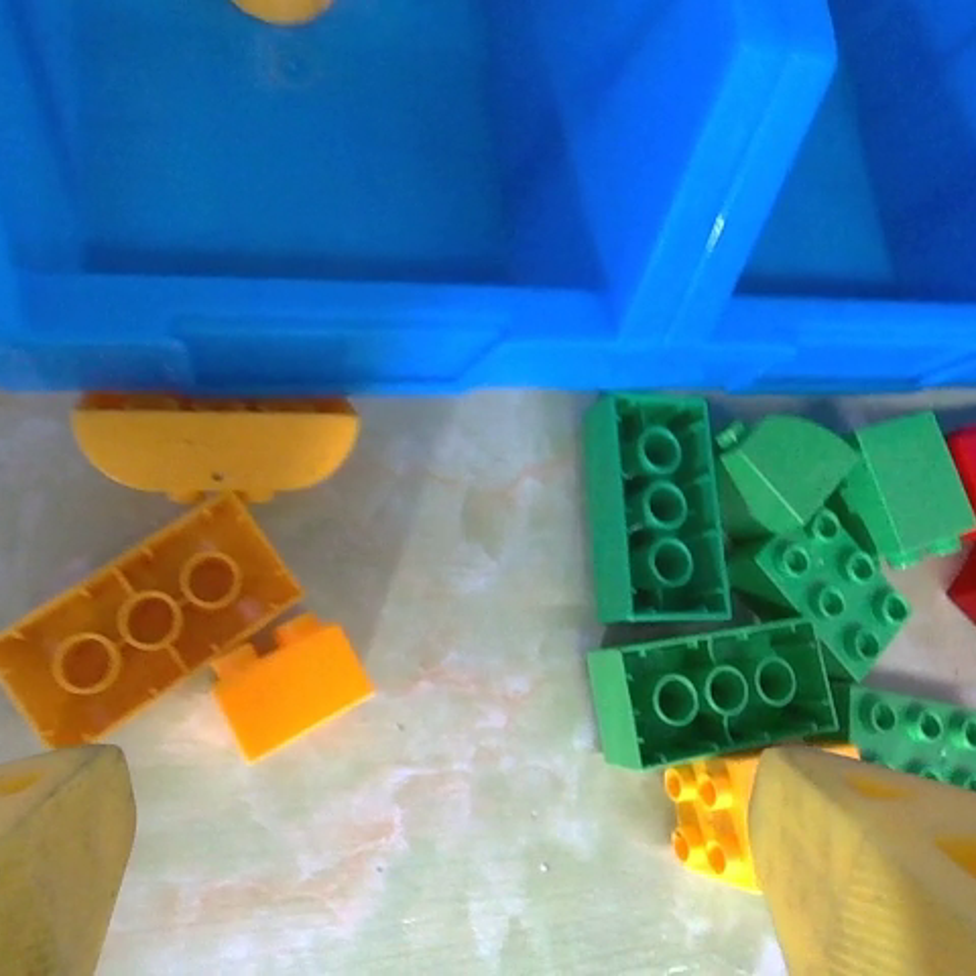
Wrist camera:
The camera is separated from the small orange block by 7.0 in.
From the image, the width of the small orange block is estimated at 1.2 in.
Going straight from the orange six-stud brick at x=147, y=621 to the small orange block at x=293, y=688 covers 1.5 in.
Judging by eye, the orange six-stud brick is 7.2 in from the camera.
